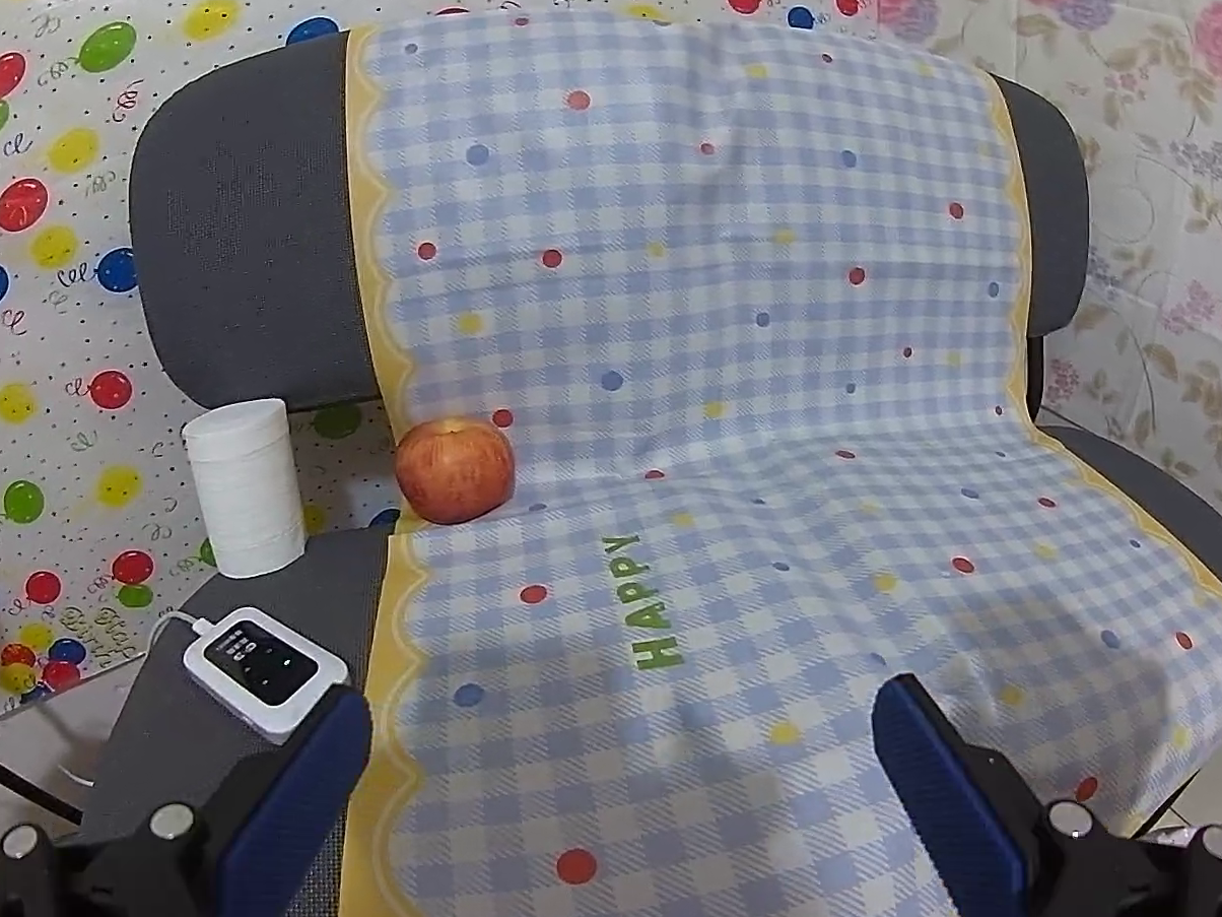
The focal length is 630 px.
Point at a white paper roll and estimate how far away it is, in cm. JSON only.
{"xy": [242, 453], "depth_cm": 33.8}
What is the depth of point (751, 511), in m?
0.411
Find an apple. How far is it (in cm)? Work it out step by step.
Location: (456, 467)
Endpoints: (395, 470), (514, 470)
Apparent size = 514 - 395 = 119 px
Real size: about 8.0 cm
Distance from the camera = focal length * real size / apparent size = 630 * 8.0 / 119 = 42.4 cm
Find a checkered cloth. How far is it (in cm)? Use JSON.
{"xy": [721, 270], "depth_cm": 42.9}
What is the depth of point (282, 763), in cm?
7.9
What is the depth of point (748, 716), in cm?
26.7
